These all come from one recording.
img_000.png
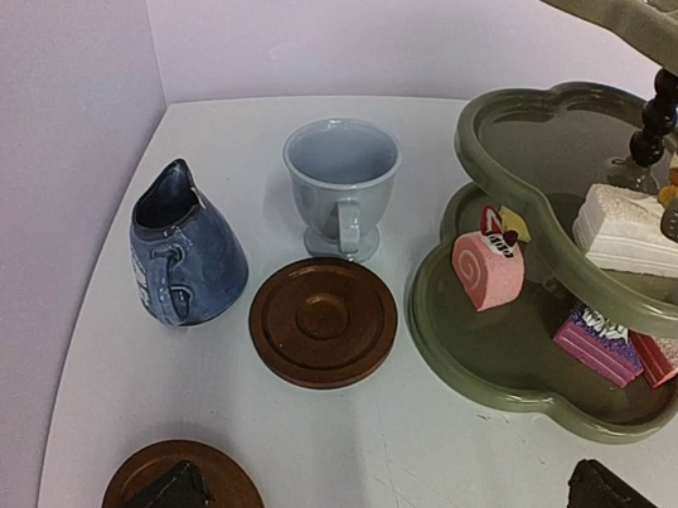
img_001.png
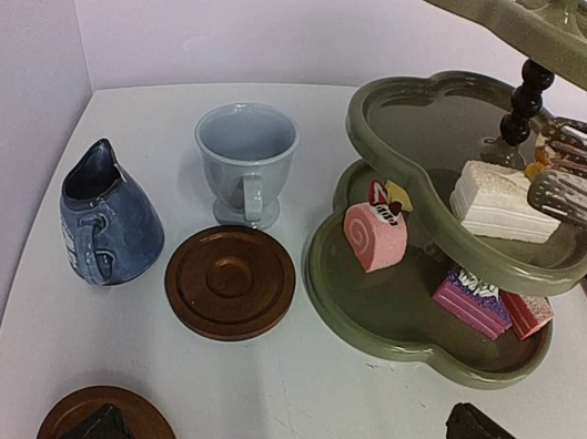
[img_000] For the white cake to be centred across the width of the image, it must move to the left.
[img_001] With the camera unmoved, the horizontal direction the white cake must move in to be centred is left.
